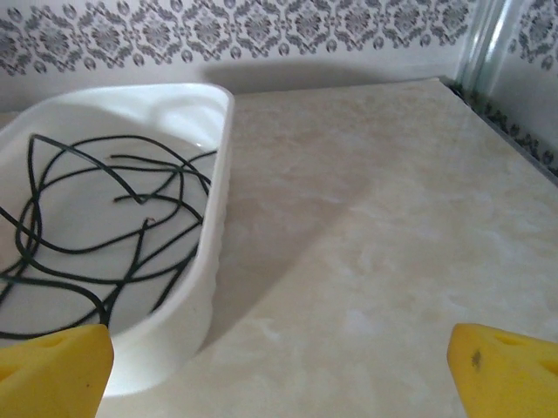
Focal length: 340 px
The camera is separated from the spot at (x=207, y=198) by 0.269 metres.
From where the picture was taken, the spot at (x=262, y=189) is about 0.285 metres away.
The z-distance from the camera to the spot at (x=428, y=179) is 0.285 metres.
Between the spot at (x=227, y=382) and the spot at (x=80, y=380), the nearer to the camera turns out to be the spot at (x=80, y=380).
The camera's distance to the spot at (x=241, y=311) comes out to 0.200 metres.
The vector from the spot at (x=262, y=189) to the spot at (x=80, y=380) has a length of 0.216 metres.
Straight-line distance, the spot at (x=241, y=311) to the spot at (x=75, y=53): 0.391 metres.
